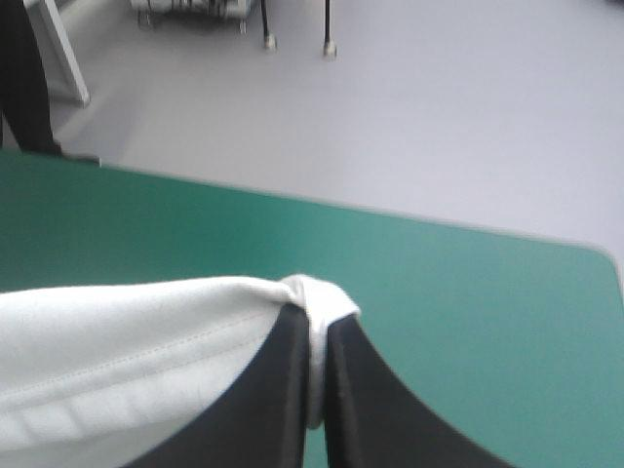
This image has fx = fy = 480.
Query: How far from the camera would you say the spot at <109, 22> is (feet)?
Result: around 10 ft
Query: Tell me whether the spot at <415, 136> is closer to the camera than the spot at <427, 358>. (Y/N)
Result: N
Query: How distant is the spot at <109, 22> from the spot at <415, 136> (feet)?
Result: around 7 ft
